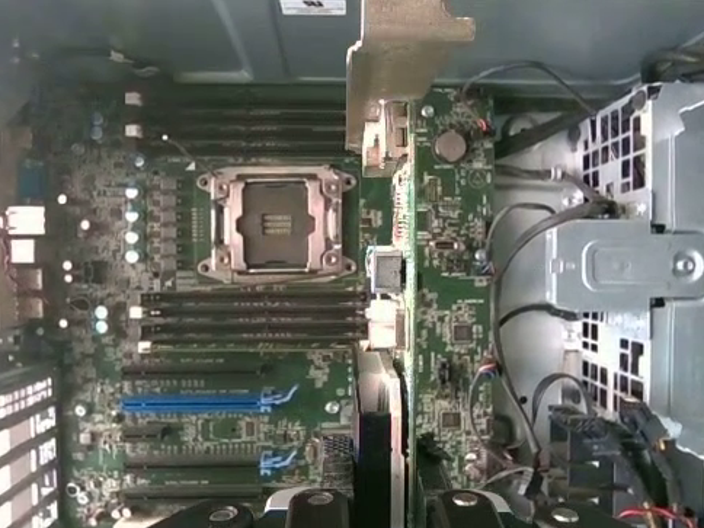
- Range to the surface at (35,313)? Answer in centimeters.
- 35.8cm
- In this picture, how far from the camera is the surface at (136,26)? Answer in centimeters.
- 29.1cm
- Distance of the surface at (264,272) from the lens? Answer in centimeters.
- 37.2cm
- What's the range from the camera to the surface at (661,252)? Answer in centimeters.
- 30.1cm
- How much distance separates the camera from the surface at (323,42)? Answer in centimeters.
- 31.2cm
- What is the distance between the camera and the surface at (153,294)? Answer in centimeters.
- 36.7cm
